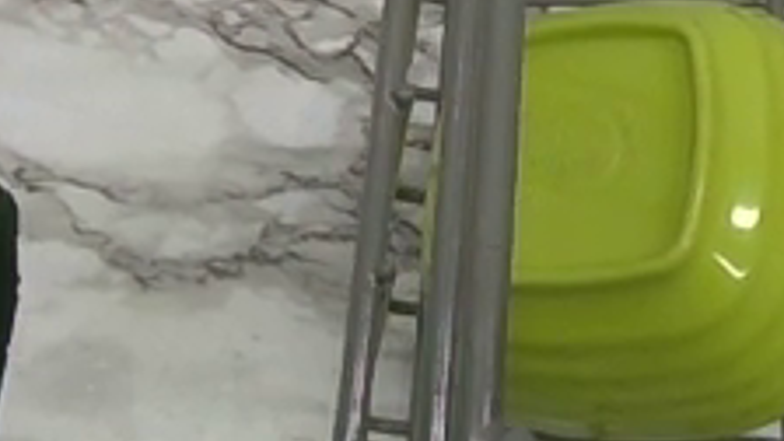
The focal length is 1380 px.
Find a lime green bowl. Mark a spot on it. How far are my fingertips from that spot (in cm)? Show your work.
Where the fingertips would meet: pixel (421, 226), depth ≈ 14.9 cm
Lime green bowl: pixel (687, 131), depth ≈ 27.7 cm
Ahead = object depth - fingertip depth = 27.7 - 14.9 = 12.8 cm
Right of the fingertips ≈ 4.8 cm
Down from the fingertips ≈ -0.3 cm
Straight-line distance = √(ahead² + right² + down²) = √(12.8² + 4.8² + (-0.3)²) = 13.7 cm
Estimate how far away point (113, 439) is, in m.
0.35
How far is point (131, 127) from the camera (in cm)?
38.7
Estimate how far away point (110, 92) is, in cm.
39.1
